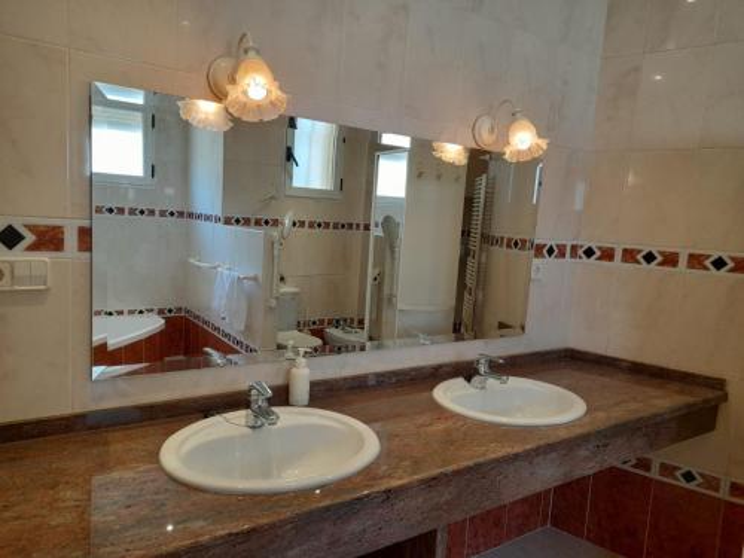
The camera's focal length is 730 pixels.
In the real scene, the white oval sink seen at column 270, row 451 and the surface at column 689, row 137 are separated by six feet, point to point.
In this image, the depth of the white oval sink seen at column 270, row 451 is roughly six feet.
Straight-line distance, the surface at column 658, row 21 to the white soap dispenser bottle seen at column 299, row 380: six feet.
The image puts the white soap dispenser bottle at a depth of seven feet.
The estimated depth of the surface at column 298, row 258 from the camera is seven feet.
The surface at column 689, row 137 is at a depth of eight feet.
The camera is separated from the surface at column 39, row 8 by six feet.
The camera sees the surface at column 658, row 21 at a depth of nine feet.
